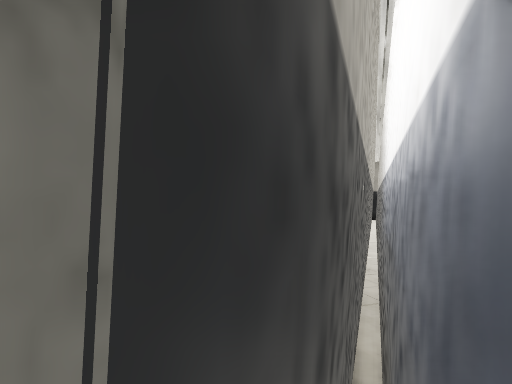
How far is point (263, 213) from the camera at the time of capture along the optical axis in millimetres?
245

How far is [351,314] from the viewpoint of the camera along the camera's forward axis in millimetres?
1624

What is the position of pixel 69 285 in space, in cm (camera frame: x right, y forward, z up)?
(-5.3, 9.0, -2.7)

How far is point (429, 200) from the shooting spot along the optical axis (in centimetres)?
74.2

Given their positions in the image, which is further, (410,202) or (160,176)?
(410,202)

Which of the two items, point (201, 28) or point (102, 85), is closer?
point (102, 85)

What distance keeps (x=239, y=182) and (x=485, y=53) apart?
39.5cm

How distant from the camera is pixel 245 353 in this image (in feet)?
0.736

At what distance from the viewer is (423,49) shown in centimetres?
100.8

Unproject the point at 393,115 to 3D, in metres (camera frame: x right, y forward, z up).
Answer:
(1.251, 2.881, 0.696)

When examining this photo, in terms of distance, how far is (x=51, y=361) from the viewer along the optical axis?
0.086 metres

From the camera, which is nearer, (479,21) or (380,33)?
(479,21)

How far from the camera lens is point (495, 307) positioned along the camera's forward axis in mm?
321

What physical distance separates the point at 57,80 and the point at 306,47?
318 millimetres

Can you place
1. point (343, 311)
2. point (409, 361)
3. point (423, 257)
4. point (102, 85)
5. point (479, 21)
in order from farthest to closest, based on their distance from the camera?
point (343, 311) > point (409, 361) > point (423, 257) > point (479, 21) > point (102, 85)

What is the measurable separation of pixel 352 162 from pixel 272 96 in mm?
926

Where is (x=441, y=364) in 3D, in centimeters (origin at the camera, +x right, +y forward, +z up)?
(31.3, 53.5, -29.1)

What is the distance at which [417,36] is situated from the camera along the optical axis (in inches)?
47.63

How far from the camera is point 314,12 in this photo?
38.2 centimetres

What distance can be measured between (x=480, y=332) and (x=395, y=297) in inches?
51.43

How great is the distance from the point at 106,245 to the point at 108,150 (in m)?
0.030

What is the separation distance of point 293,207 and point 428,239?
53.7cm

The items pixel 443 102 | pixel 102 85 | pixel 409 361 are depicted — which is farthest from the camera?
pixel 409 361
